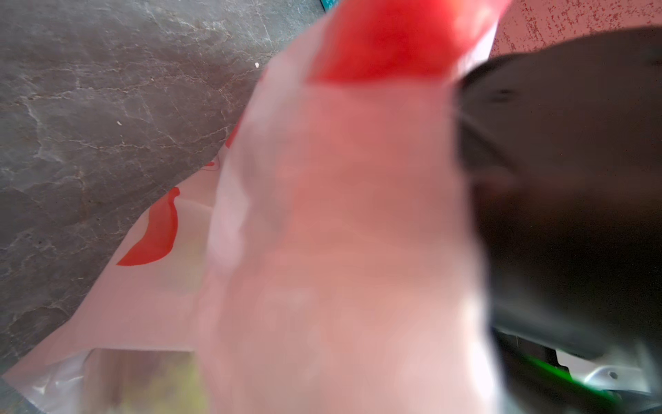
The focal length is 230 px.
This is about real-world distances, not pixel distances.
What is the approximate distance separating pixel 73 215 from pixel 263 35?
11.37 inches

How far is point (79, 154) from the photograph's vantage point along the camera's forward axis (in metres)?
0.18

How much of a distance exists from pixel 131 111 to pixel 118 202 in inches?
3.14

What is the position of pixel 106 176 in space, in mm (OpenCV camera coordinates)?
(-179, -22, 187)

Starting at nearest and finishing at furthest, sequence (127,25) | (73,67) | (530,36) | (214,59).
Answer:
1. (73,67)
2. (127,25)
3. (214,59)
4. (530,36)

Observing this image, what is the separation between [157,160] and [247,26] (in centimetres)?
21.3

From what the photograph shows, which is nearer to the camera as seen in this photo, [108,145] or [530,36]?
[108,145]

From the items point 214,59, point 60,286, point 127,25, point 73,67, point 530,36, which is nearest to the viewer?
point 60,286

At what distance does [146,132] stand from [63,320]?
0.15 metres

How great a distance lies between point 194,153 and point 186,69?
8.9cm

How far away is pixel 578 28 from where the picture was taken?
0.43 metres

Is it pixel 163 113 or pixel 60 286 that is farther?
pixel 163 113

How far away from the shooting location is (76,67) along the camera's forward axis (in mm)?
192

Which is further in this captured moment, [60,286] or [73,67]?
[73,67]

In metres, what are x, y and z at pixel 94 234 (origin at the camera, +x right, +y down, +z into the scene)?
(-0.177, 0.020, 0.175)

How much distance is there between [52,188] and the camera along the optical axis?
0.17 metres

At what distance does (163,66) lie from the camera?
0.766 feet

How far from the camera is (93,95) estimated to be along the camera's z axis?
19.5 centimetres

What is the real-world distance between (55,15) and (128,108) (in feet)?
0.28

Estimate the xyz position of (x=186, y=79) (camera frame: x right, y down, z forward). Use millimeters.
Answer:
(-149, -123, 244)

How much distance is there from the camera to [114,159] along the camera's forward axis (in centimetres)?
19.3

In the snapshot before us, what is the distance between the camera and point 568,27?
0.43 metres

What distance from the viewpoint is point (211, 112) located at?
25.2cm
